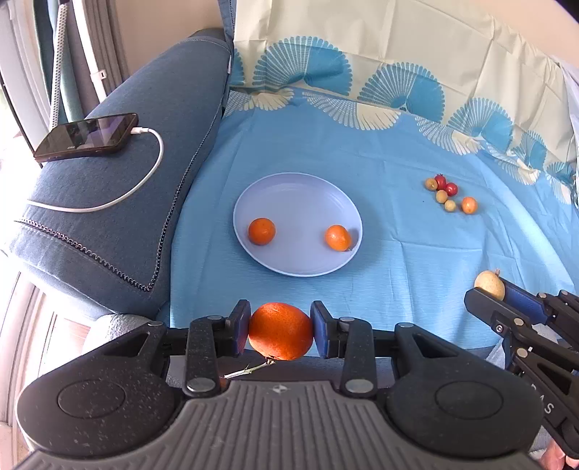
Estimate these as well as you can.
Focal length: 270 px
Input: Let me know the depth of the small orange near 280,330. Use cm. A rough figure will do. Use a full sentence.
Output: From the viewpoint of this photo, the small orange near 280,330 is 12 cm away.
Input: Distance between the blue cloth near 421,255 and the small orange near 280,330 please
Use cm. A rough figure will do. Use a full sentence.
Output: A straight line from the blue cloth near 421,255 to the small orange near 280,330 would be 38 cm long.
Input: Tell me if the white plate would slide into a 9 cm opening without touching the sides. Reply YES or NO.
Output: NO.
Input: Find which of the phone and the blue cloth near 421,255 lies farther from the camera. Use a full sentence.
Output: Of the pair the phone and the blue cloth near 421,255, the one farther out is the blue cloth.
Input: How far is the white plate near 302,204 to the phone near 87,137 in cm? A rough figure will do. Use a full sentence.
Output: The white plate near 302,204 and the phone near 87,137 are 35 cm apart.
